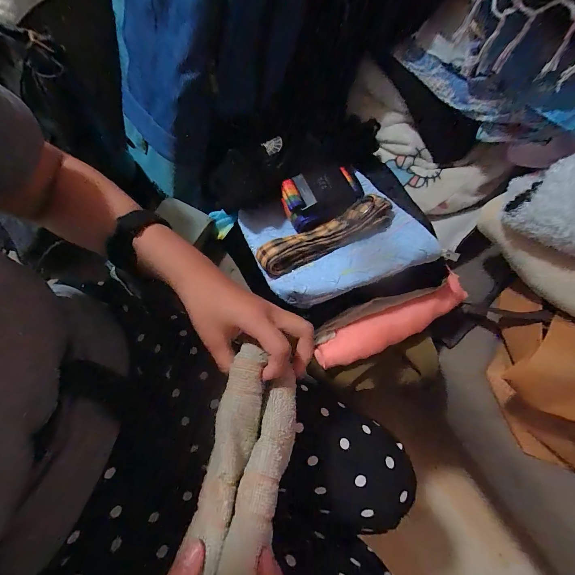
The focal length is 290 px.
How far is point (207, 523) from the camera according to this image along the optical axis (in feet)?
0.658

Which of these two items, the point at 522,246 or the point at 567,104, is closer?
the point at 567,104

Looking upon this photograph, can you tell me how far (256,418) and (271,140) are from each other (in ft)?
1.187

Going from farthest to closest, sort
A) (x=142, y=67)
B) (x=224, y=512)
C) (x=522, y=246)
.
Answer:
1. (x=142, y=67)
2. (x=522, y=246)
3. (x=224, y=512)

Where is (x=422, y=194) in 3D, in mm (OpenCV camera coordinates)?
(208, -144, 451)

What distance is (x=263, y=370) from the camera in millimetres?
245

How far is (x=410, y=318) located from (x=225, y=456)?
0.270 m

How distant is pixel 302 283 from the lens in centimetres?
33.1

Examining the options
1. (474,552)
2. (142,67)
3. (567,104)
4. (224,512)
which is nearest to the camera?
(224,512)

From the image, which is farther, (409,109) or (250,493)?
(409,109)

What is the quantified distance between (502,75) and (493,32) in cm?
4.9

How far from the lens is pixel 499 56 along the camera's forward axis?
0.315m

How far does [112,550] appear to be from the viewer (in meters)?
0.268

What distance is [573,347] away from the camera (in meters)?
0.311

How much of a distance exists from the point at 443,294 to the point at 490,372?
12.4 centimetres

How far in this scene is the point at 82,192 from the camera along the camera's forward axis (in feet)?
0.930

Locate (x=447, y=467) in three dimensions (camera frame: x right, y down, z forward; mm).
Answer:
(364, 409, 663)

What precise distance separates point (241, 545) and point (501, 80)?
0.514 metres

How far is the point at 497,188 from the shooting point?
421 mm

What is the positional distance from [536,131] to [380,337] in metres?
0.308

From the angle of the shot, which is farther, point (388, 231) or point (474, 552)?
point (474, 552)

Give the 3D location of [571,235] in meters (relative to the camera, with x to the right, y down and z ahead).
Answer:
(0.290, -0.054, 0.299)

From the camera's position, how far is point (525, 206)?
0.331 m
